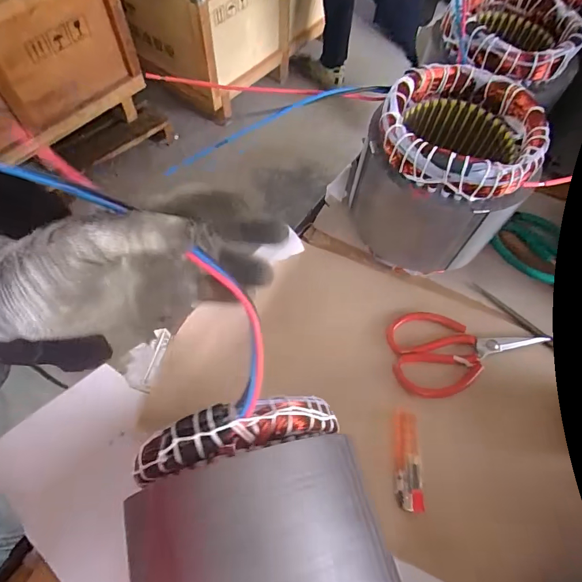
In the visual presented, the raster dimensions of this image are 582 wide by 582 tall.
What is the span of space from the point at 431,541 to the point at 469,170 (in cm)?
30.5

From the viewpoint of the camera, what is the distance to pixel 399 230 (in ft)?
1.355

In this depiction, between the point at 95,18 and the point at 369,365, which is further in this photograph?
the point at 95,18

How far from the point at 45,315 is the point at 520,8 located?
1.852ft

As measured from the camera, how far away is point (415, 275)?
466 millimetres

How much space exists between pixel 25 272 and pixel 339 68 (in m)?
1.821

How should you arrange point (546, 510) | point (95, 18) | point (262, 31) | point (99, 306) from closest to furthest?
point (99, 306) → point (546, 510) → point (95, 18) → point (262, 31)

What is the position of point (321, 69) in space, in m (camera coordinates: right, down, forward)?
(0.128, -0.937, 1.757)

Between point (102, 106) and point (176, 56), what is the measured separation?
0.369m

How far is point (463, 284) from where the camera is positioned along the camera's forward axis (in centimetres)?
46.3

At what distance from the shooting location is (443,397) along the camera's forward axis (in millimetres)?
400

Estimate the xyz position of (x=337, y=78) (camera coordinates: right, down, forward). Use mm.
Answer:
(198, -897, 1750)

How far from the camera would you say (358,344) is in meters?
0.424

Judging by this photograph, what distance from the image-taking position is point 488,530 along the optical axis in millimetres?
357

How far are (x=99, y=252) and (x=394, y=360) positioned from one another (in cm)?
30.3

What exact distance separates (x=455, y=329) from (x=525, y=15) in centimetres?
36.4

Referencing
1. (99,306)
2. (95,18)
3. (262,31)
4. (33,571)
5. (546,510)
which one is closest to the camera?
(99,306)

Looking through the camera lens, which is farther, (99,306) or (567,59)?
(567,59)

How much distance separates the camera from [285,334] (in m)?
0.427

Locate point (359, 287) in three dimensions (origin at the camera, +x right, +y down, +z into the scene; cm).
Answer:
(7.4, -0.4, 44.8)

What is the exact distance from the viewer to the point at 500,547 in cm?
35.1

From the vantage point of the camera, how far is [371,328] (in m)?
0.429

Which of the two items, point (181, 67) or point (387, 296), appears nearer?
point (387, 296)
